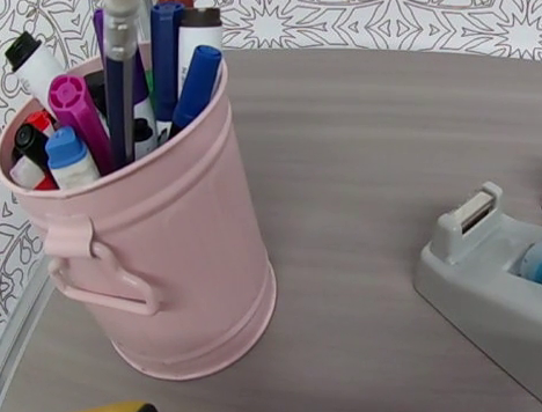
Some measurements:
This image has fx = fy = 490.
range to the pink pen cup @ 171,249 (cm) = 16
the spot at 222,304 depth from viewpoint (cm) = 19
camera proximity the spot at 297,14 vs the spot at 155,294 = spot at 155,294
closer to viewer the spot at 442,249 vs the spot at 512,155 = spot at 442,249
camera-to-spot at 306,75 distance (cm) = 38
camera depth of the spot at 103,343 (cm) = 23
